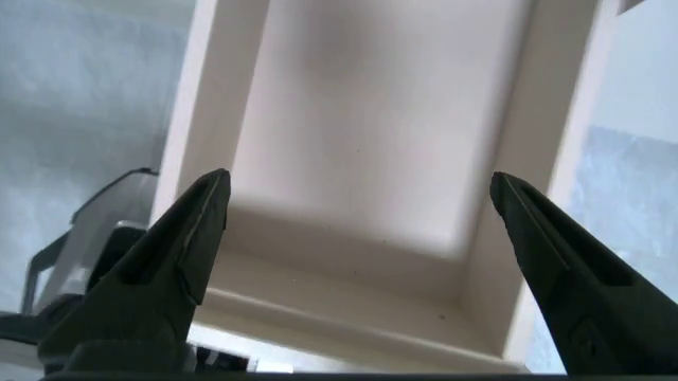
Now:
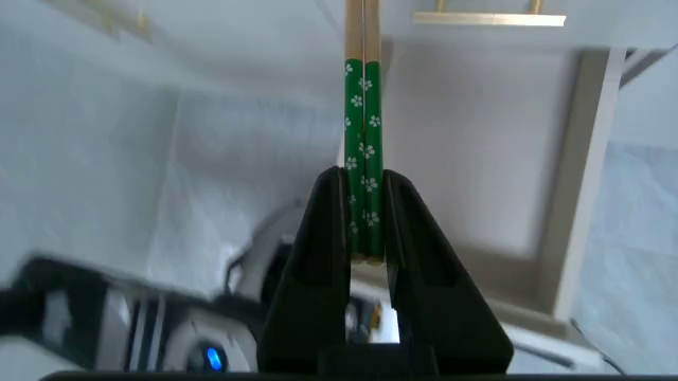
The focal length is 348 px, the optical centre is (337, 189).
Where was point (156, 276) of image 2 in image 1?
out of view
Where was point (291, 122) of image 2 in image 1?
[146, 54]
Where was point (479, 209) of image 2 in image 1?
[397, 190]
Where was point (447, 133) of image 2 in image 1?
[358, 77]
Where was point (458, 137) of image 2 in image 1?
[373, 83]
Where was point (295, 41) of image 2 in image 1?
out of view
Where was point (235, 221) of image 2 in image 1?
[63, 192]
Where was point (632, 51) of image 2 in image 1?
out of view
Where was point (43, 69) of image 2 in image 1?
out of view
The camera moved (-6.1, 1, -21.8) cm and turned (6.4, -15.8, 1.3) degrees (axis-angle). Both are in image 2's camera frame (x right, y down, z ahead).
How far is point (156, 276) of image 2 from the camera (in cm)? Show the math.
Match in image 1: out of view, so can't triangulate
Estimated depth: about 133.2 cm
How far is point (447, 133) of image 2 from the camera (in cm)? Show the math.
Match in image 1: (358, 77)
Lens distortion: small
Without the rotation = (358, 77) rotated by (-6.4, 15.8, -1.3) degrees = (454, 112)
Shift in y = 112 - 133 = -21 px
Pixels from centre = 112 - 189 = -77 px
Depth = (focal length * move down - pixels from centre * move ahead) / shift = (348 * 1 - (-77) * (-21.8)) / (-21) = (348 - 1678.6) / (-21) = -1330.6 / (-21) = 63.4 cm
